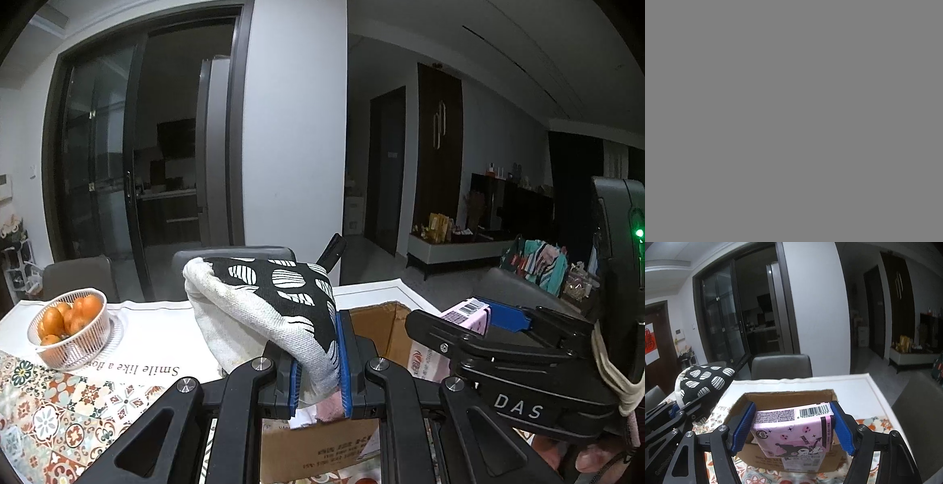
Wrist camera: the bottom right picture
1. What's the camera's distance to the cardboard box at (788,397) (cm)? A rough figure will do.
around 29 centimetres
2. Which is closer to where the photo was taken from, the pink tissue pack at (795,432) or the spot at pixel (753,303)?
the pink tissue pack at (795,432)
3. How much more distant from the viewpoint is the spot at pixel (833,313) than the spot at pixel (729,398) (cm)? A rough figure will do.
around 66 centimetres
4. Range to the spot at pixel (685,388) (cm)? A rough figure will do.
around 10 centimetres
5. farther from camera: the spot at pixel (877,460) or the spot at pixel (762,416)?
the spot at pixel (877,460)
